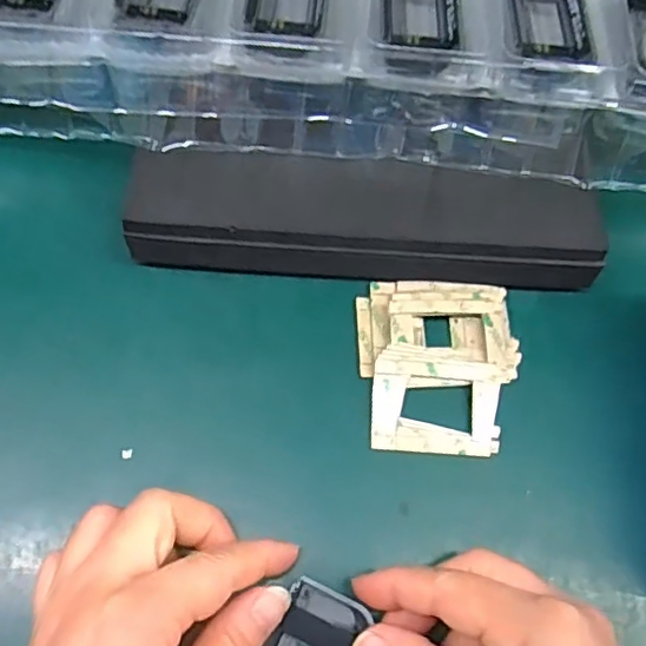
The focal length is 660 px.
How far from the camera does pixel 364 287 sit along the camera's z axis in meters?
0.32

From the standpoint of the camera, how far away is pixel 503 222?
29.6 centimetres

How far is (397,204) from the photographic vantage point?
302mm

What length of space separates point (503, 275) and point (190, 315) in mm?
147

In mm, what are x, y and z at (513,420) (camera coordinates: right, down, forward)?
(85, 44, 296)

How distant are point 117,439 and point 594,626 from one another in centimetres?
19.8

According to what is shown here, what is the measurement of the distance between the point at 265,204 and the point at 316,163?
0.112 ft

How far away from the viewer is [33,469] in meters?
0.28

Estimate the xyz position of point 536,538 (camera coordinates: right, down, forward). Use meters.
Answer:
(0.090, 0.090, 0.277)

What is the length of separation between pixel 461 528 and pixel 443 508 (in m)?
0.01

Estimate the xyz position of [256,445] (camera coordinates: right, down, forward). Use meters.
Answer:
(-0.029, 0.053, 0.289)

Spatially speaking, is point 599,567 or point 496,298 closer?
point 599,567

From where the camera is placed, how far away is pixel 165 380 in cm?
29.7

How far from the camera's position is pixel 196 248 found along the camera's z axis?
0.30m

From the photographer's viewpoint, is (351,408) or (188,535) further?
(351,408)

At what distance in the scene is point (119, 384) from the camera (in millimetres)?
298

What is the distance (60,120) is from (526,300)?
242 millimetres

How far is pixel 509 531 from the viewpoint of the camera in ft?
0.91

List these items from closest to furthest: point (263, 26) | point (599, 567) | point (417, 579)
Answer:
point (417, 579) → point (599, 567) → point (263, 26)

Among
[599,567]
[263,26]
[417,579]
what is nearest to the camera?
[417,579]

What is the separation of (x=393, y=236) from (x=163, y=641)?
0.18 m

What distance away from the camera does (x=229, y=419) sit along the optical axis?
29.2 centimetres

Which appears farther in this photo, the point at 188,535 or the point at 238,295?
the point at 238,295
